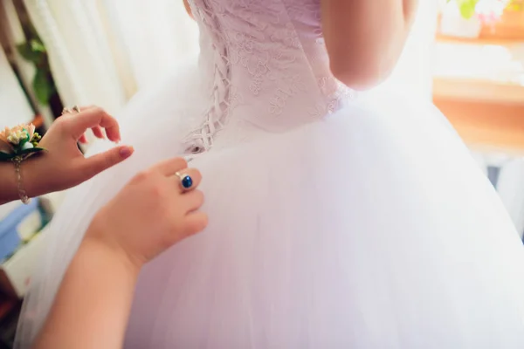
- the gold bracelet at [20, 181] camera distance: 69 centimeters
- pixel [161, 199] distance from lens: 61 centimeters
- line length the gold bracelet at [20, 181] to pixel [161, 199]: 18 centimeters
